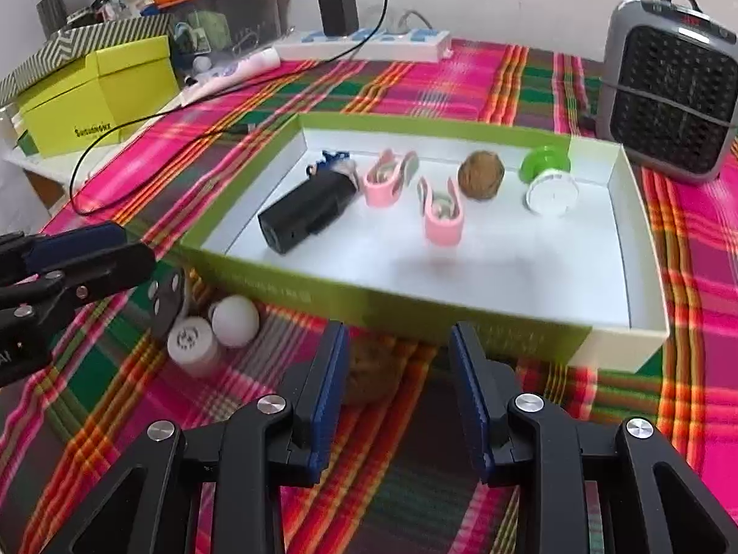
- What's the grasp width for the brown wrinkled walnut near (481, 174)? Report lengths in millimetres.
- About 27 millimetres
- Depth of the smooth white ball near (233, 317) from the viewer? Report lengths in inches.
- About 6.5 inches
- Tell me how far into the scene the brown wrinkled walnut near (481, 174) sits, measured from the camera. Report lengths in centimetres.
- About 21.8 centimetres
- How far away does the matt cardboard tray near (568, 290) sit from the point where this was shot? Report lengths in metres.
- About 0.182 metres
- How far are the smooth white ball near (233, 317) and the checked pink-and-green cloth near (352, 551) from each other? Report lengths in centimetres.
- About 11.7 centimetres
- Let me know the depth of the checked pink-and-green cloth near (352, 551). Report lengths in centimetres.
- About 10.6 centimetres
